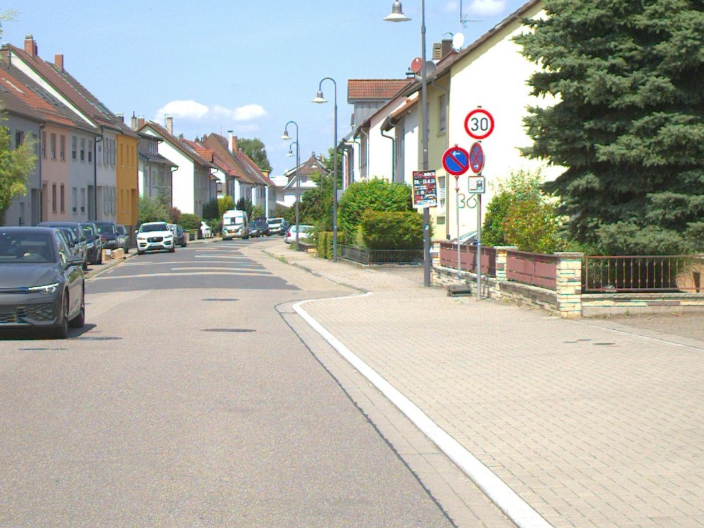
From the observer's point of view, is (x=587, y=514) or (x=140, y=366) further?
(x=140, y=366)

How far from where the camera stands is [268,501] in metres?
11.0

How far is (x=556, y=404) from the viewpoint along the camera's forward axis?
16456 millimetres

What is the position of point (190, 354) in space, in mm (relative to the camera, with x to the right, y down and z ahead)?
(-1892, 1050, 23370)

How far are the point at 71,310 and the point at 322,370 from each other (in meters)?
6.18

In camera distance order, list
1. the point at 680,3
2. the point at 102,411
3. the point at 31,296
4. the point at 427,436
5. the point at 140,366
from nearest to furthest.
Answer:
the point at 427,436, the point at 102,411, the point at 140,366, the point at 31,296, the point at 680,3

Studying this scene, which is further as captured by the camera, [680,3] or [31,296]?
[680,3]

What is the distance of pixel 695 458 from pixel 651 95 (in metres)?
18.9

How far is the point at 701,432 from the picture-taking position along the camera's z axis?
14.1 meters

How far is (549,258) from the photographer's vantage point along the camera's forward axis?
33.8 m

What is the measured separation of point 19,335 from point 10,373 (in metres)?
6.20

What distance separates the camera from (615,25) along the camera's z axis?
3155 centimetres

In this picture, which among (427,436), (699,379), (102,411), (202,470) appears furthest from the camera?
(699,379)

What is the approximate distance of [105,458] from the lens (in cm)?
1299

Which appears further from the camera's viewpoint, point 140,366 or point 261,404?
point 140,366

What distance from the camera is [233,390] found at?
18349mm

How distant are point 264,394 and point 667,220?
14381 mm

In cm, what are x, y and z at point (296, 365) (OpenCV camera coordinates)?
(-59, 109, 2159)

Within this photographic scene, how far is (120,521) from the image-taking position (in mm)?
10298

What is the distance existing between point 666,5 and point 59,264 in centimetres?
1041

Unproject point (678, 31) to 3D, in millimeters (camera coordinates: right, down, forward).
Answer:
(5059, -3576, 31019)

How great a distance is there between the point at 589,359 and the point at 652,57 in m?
10.9

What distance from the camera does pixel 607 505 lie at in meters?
10.8
